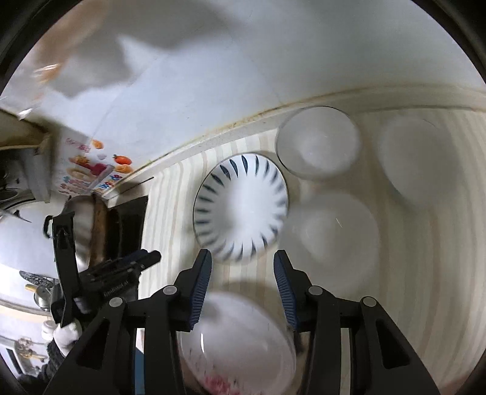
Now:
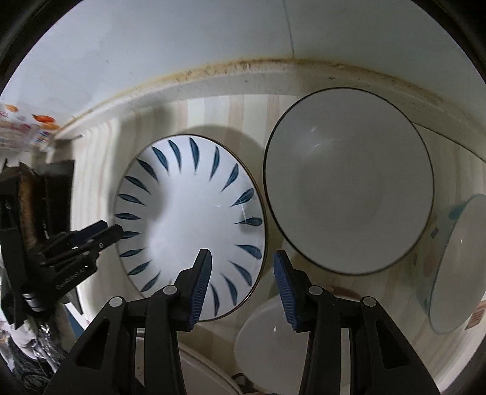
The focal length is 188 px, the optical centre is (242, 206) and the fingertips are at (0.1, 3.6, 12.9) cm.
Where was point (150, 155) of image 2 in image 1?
[218, 172]
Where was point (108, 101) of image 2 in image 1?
[183, 146]
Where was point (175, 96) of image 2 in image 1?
[228, 138]
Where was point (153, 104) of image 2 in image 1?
[215, 146]
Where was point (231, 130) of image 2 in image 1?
[262, 151]
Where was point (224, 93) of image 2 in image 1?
[255, 132]
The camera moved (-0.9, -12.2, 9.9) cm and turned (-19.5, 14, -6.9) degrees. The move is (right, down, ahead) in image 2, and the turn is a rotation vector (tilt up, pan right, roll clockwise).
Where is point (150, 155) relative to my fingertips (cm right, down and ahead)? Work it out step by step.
In image 1: (218, 172)
Lens distortion: too large to triangulate
Depth by eye ≈ 17.3 cm
Right of the camera ≈ -9.5 cm
Down from the camera ≈ -5.2 cm
From the fingertips = (right, down, depth) - fingertips = (-9.5, -5.2, 17.3) - (0.1, 3.6, 12.9) = (-9.6, -8.8, 4.4) cm
Between the fingers? no
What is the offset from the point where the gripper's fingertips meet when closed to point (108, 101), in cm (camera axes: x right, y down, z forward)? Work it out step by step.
In image 1: (183, 146)
Lens distortion: too large to triangulate
Depth by eye ≈ 17.0 cm
Right of the camera ≈ -17.5 cm
Down from the camera ≈ -13.6 cm
From the fingertips = (right, down, depth) - fingertips = (-17.5, -13.6, 17.0) - (0.1, 3.6, 12.9) = (-17.6, -17.2, 4.1) cm
Between the fingers? no
